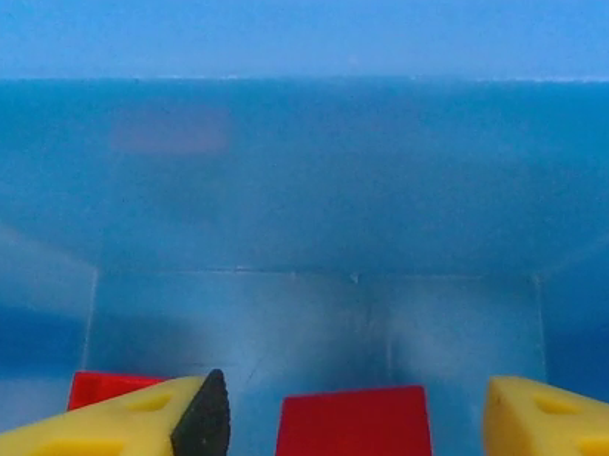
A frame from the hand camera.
Lining up the fingers on the blue tray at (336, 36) means moving them 2 millimetres left and 60 millimetres up.
The depth at the blue tray is 61 millimetres.
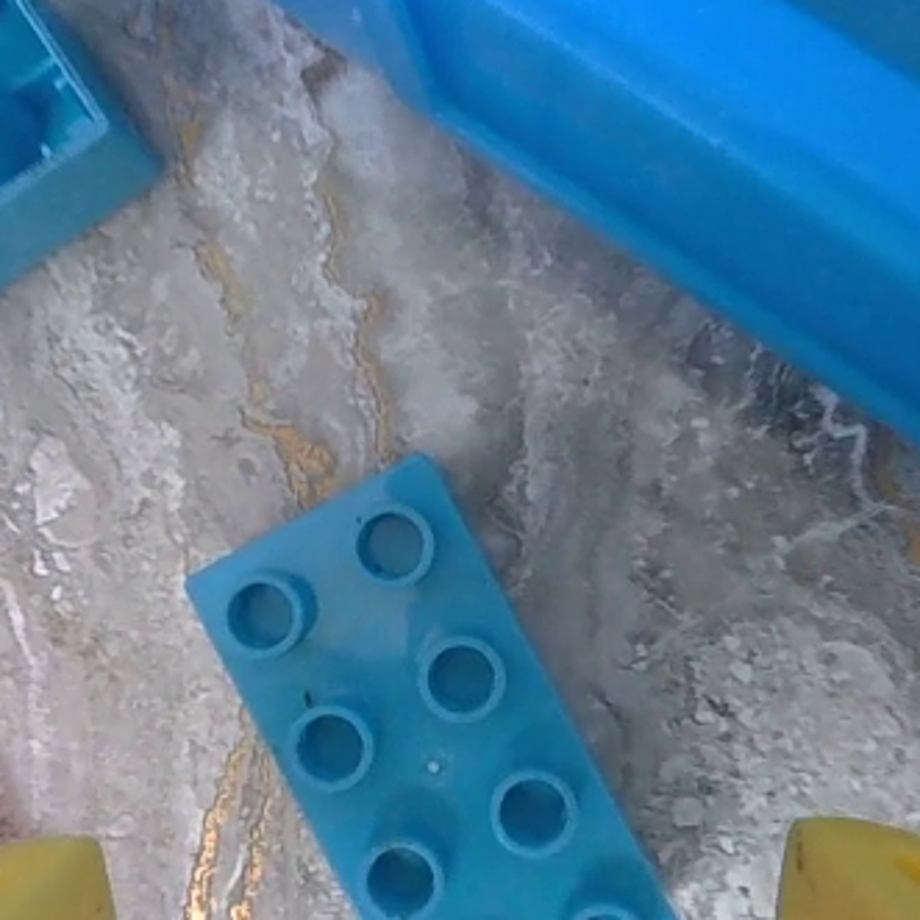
Lining up the fingers on the tray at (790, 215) means moving them 28 millimetres right and 53 millimetres up.
The depth at the tray is 86 millimetres.
